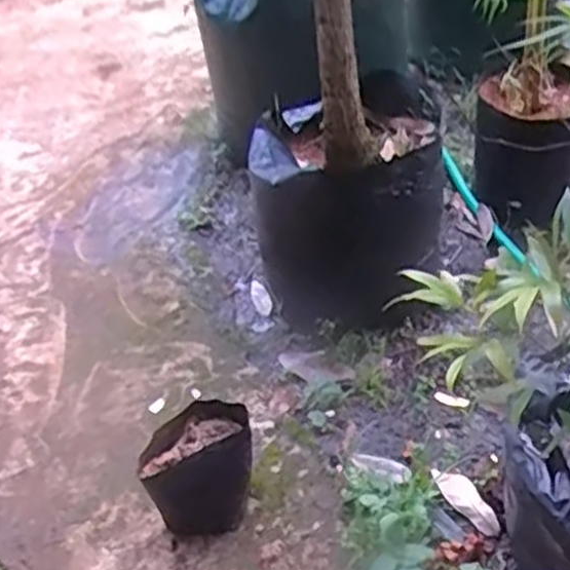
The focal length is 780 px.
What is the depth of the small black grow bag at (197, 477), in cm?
103.6
